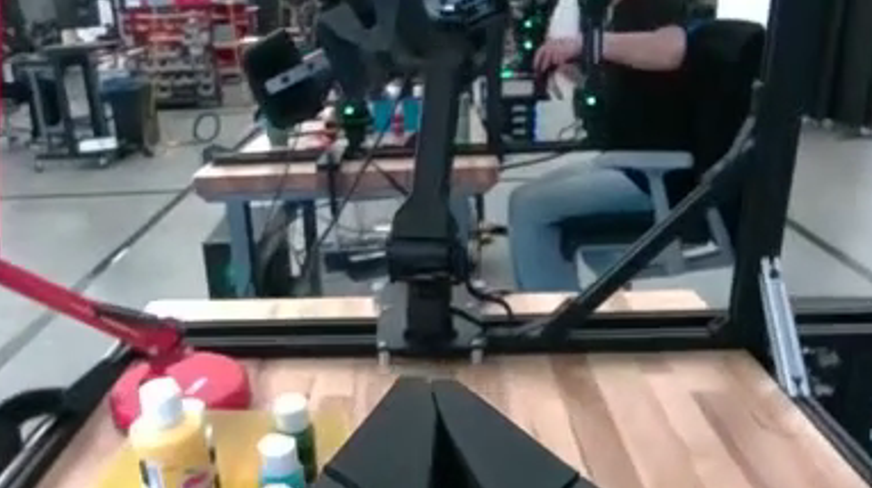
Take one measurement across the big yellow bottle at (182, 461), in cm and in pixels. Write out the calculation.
True size ≈ 4.5 cm
Endpoints: (139, 473), (208, 454)
Size in the image = √((208 − 139)² + (473 − 454)²) = 72 px
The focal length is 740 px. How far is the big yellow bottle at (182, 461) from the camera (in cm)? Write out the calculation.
Depth = focal length × true size / size in the image = 740 × 4.5 / 72 = 46.2 cm
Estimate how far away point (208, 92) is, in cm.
572.2
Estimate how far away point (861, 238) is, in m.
3.335
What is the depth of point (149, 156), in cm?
585.6
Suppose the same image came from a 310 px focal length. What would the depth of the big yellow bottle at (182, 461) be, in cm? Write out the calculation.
Depth = focal length × true size / size in the image = 310 × 4.5 / 72 = 19.4 cm
